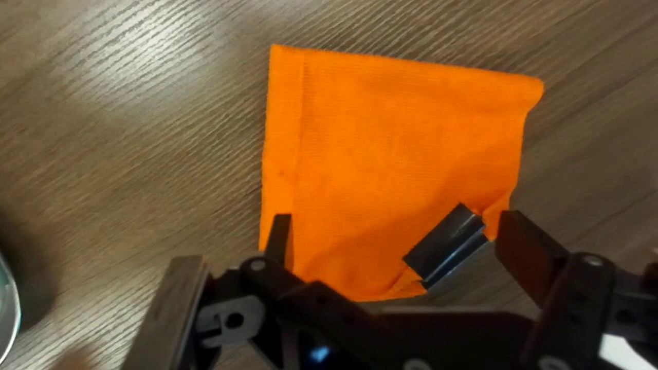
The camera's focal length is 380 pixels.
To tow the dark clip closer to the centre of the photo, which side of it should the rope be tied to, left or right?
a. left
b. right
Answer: a
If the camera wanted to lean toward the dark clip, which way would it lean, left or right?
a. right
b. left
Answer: a
